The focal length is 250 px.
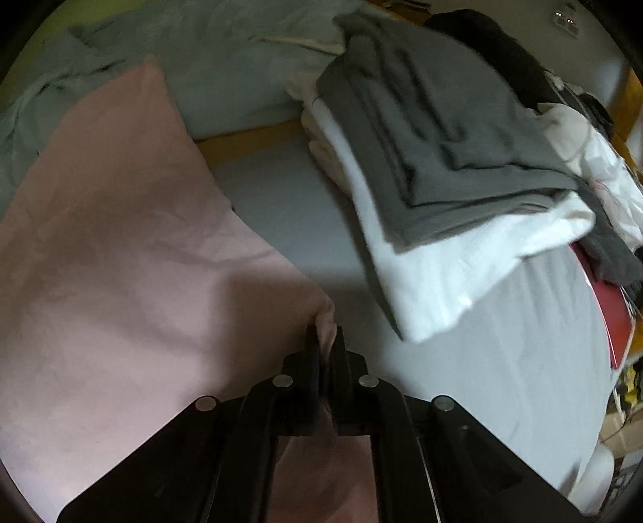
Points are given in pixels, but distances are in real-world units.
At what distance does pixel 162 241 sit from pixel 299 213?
0.096 meters

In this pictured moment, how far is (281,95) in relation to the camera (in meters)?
0.204

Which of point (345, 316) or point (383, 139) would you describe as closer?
point (383, 139)

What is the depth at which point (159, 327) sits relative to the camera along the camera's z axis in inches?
4.32

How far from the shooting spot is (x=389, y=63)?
91 millimetres

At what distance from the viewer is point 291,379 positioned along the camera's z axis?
0.260ft

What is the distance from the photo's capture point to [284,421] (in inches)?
2.71

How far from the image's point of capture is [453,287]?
0.111m

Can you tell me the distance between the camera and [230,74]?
7.24 inches

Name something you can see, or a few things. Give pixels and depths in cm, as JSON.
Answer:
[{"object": "pink garment", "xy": [121, 250], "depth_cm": 12.8}]

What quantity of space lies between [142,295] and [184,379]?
55mm

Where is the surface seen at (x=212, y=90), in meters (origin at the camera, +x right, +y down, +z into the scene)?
(-0.106, -0.176, 0.180)

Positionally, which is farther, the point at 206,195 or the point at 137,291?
the point at 206,195

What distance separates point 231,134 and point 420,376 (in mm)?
264

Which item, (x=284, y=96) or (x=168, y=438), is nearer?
(x=168, y=438)

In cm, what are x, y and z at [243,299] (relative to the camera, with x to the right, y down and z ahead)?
(-3.9, 1.6, 12.3)

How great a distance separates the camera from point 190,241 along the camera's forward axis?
0.454ft

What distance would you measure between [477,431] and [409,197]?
88mm
